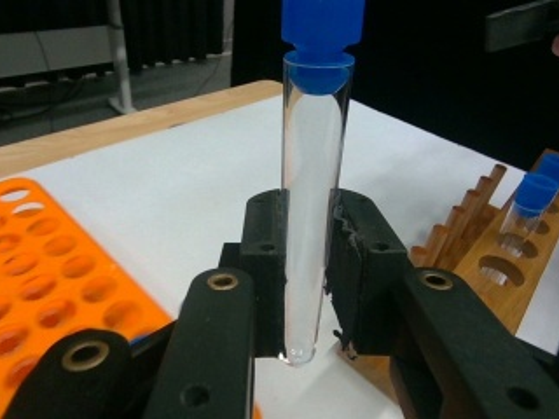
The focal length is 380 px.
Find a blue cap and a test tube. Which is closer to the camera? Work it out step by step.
Blue cap: at (537, 191), depth ≈ 18.9 cm
Test tube: at (315, 81), depth ≈ 6.4 cm
Comparison: 6.4 < 18.9
Closer: test tube
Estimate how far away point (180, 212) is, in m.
0.34
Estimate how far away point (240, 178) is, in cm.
38.8
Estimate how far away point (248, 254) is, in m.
0.08
